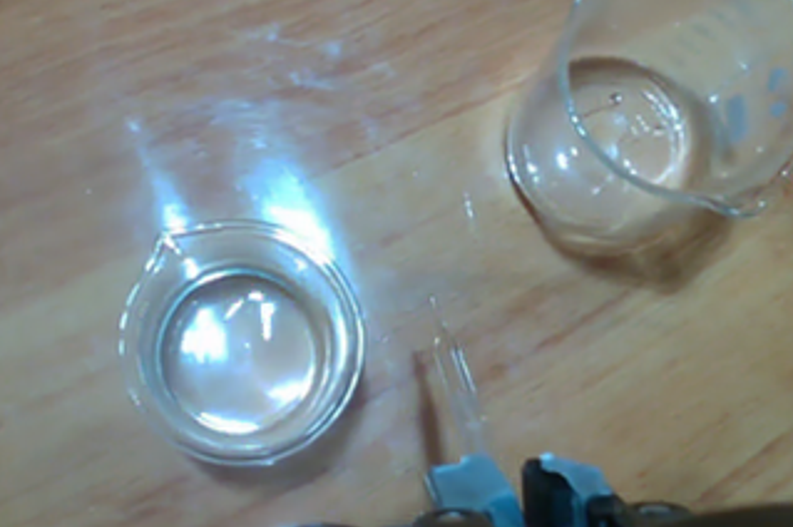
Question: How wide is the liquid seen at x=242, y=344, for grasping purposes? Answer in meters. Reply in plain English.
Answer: Just about 0.055 meters.

